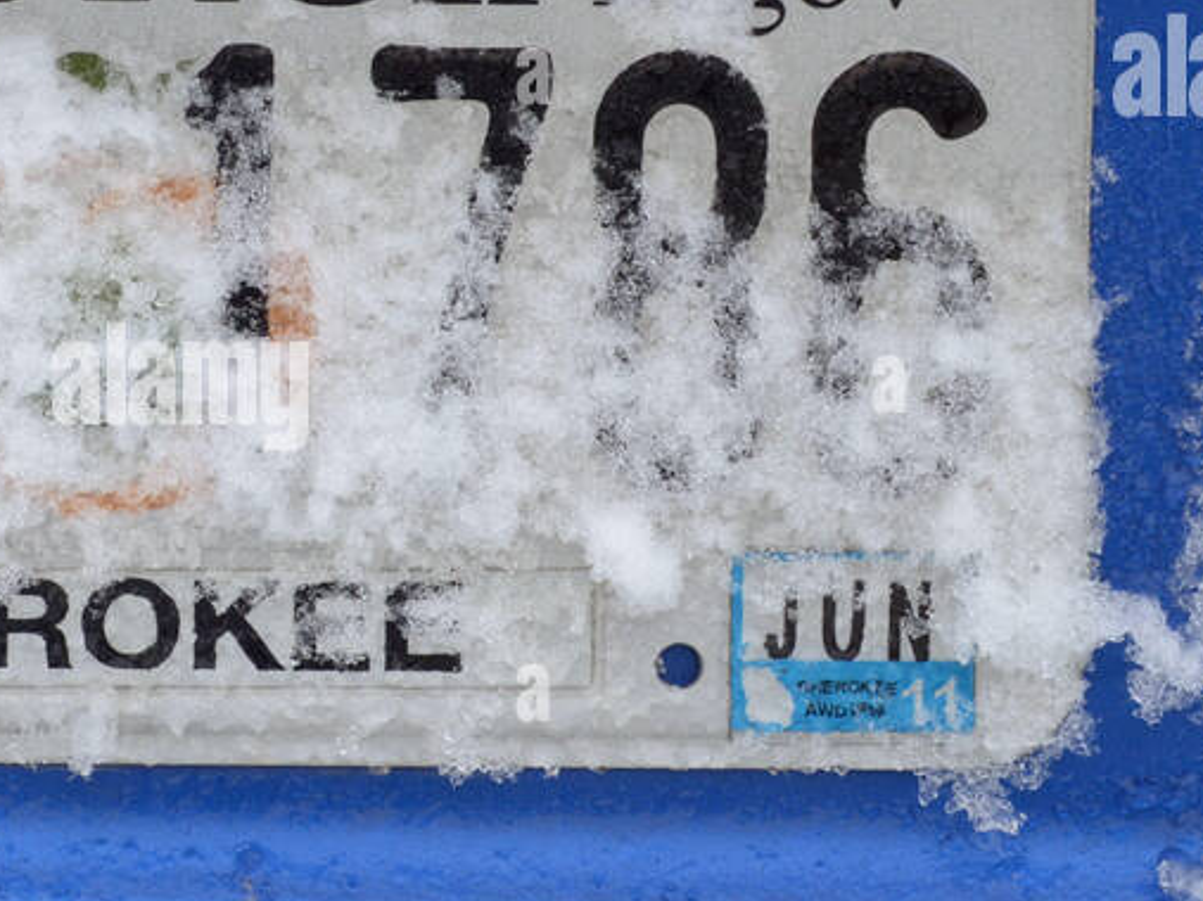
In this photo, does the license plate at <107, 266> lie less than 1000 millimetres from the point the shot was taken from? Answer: yes
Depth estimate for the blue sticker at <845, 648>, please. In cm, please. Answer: approximately 52.9 centimetres
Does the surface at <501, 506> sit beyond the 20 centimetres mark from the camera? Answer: yes
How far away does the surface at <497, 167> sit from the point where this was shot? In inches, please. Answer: approximately 20.5 inches
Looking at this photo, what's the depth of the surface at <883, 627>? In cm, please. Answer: approximately 52.9 centimetres
